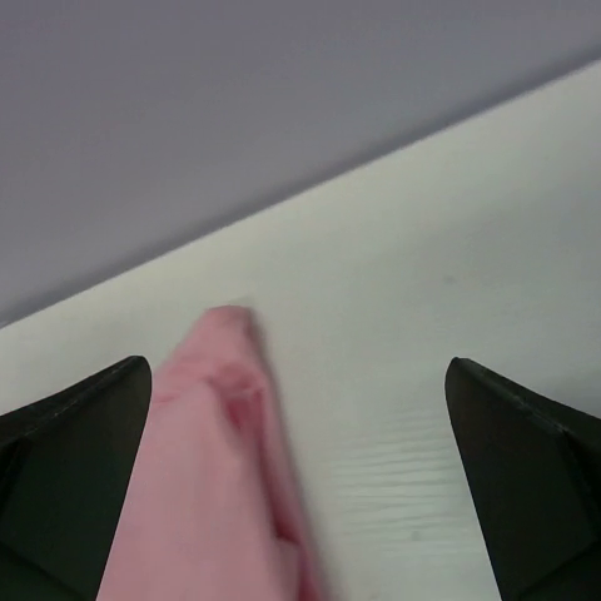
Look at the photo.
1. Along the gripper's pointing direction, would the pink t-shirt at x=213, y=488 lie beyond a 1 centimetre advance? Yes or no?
Yes
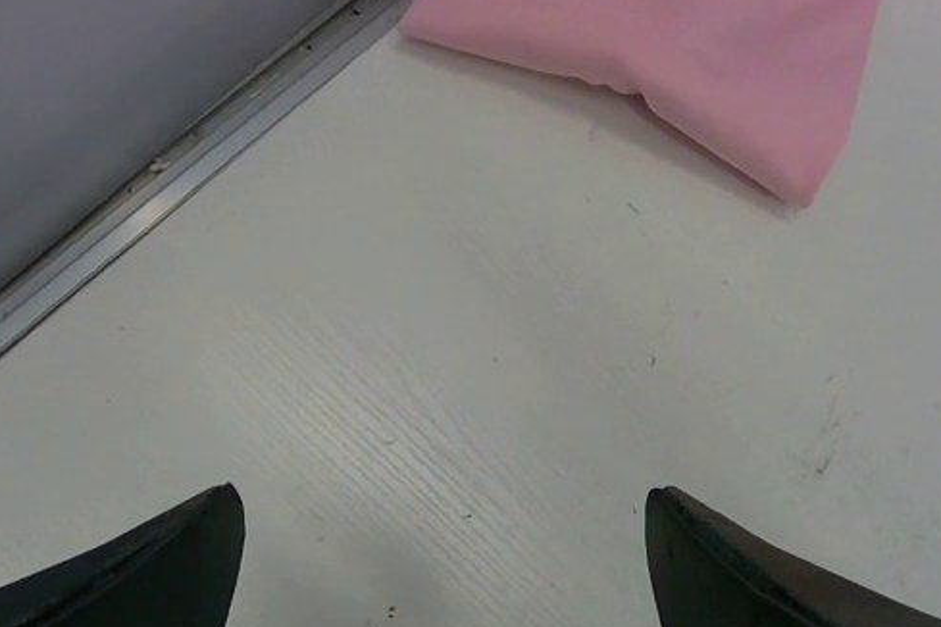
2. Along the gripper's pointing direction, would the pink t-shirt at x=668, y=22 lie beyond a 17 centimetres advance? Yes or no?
Yes
